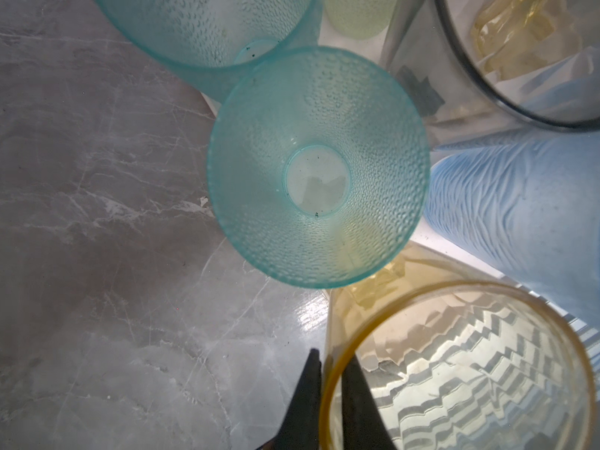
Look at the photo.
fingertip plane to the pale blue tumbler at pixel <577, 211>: 0.007 m
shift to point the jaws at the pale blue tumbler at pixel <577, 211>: 0.075 m right / 0.056 m up
